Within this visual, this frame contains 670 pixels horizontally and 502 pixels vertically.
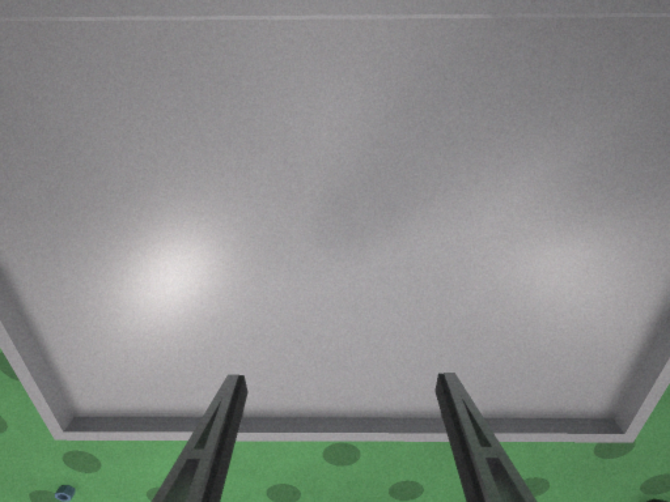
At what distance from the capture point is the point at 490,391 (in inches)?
7.24

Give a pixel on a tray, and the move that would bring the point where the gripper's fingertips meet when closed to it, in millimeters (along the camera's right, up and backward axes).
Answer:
(336,215), offset (-1, 56, -26)

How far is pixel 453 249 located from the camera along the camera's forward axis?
5.71 inches

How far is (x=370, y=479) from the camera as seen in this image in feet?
0.74

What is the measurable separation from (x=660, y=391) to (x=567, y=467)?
8.4 centimetres

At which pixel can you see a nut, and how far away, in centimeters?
[64,493], 22.7 centimeters

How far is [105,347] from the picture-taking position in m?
0.17

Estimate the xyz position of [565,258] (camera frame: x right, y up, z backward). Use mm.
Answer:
(97, -3, -147)

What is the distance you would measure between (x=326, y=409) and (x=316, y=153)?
0.14m

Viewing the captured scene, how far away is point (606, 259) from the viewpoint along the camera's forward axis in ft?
0.48

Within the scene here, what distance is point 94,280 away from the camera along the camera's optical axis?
15.4cm

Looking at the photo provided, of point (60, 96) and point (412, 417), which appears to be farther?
point (412, 417)

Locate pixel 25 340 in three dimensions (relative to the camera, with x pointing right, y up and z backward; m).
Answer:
(-0.146, -0.042, -0.165)

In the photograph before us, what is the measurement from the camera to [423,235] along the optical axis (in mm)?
142

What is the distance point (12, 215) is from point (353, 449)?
0.678 ft

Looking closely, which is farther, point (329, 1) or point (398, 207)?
point (398, 207)

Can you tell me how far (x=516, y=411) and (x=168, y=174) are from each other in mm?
207

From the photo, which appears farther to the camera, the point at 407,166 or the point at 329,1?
the point at 407,166

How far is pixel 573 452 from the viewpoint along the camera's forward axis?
0.696 ft
